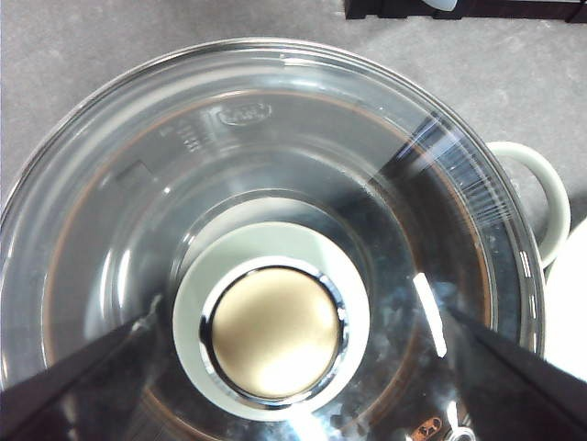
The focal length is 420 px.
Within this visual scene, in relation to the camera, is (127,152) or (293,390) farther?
(127,152)

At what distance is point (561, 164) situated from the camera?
349 millimetres

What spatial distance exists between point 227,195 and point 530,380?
21.9 centimetres

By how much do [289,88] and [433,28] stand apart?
8.30 inches

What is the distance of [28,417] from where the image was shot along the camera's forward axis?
72 mm

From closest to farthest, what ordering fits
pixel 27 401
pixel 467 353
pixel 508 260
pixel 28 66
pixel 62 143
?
pixel 27 401
pixel 467 353
pixel 62 143
pixel 508 260
pixel 28 66

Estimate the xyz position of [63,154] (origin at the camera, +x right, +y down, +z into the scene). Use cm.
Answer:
(-10.4, -2.8, 18.1)

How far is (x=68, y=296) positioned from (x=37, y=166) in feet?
0.209

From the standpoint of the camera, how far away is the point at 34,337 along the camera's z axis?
18.4cm

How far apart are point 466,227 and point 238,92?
13.1 centimetres

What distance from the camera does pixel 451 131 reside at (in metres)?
0.199

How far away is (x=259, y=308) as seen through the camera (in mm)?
127

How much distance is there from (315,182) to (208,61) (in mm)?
116

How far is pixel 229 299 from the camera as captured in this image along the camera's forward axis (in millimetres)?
126

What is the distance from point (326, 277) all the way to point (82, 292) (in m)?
0.142

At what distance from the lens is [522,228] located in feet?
0.653

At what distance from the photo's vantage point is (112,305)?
0.235m

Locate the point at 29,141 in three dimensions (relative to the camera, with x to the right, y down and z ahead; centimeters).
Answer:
(-20.7, -5.9, 31.5)

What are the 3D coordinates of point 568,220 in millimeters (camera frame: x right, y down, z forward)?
(135, 1, 215)

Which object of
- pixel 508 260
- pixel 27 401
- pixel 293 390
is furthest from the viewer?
pixel 508 260

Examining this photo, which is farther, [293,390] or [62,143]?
[62,143]

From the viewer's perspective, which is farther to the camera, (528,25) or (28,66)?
(528,25)

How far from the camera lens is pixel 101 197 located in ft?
0.660
